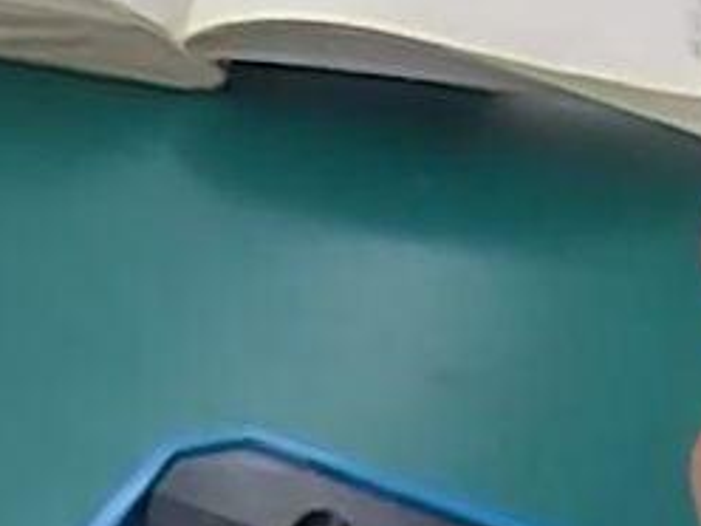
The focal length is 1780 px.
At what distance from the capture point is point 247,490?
0.821 feet

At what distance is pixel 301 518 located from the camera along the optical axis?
0.815 ft

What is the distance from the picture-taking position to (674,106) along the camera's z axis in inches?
13.70

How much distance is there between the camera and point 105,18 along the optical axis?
0.359m

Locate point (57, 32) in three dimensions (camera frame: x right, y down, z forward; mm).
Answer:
(-60, -48, 363)

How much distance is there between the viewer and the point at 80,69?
37.3cm

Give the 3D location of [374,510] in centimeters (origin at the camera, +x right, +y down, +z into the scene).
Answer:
(0.3, 3.4, 25.1)

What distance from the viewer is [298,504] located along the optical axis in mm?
249

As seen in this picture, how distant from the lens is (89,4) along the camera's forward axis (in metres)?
0.356

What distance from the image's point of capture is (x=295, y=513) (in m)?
0.248

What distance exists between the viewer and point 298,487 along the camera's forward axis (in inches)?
9.89
